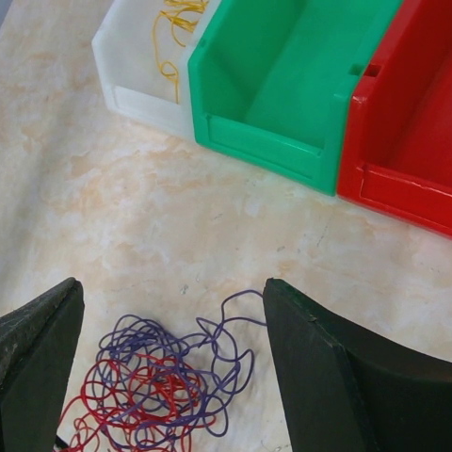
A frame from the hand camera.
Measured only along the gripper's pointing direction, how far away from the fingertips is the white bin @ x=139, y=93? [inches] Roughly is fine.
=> 9 in
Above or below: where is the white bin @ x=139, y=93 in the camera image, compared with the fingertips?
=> above
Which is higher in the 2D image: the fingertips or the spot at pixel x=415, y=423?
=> the fingertips
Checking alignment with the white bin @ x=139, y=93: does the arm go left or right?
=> left
